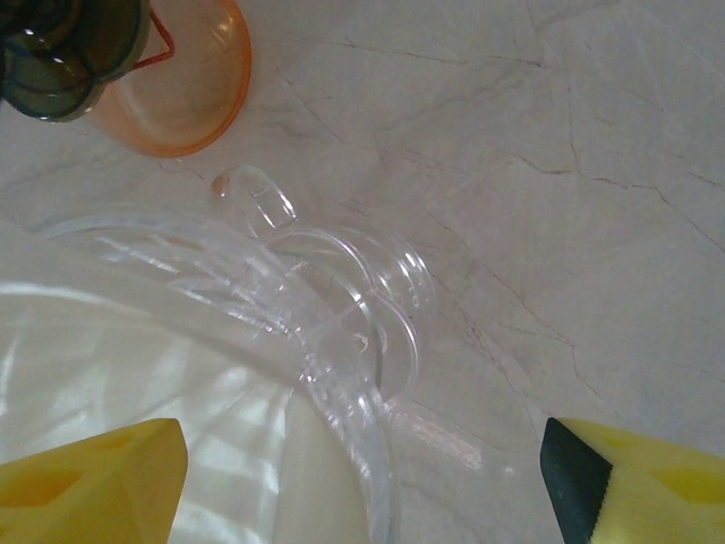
Camera-to-orange dish located at (187,79) range? Give it in millimeters. Answer in JSON.
Answer: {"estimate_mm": 260}
What's the camera's distance to the dripper located at (340,295)? Give it in millimeters. Answer in JSON.
Answer: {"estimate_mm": 254}
depth of the spot at pixel (415,389)
Give it in millimeters. Answer in JSON.
Answer: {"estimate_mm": 250}
Camera distance of the spot at pixel (93,94)? Give it in millimeters. Answer in JSON.
Answer: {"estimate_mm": 175}
Where along the depth axis is the spot at pixel (566,238), counting from the camera? Give it in millimeters. Answer in JSON.
Answer: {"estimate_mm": 225}
The spot at pixel (666,96) is how far from the camera? Give it in millimeters. Answer in JSON.
Answer: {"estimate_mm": 209}
The spot at pixel (433,169) — depth? Give it in millimeters. Answer in JSON.
Answer: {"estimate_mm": 236}
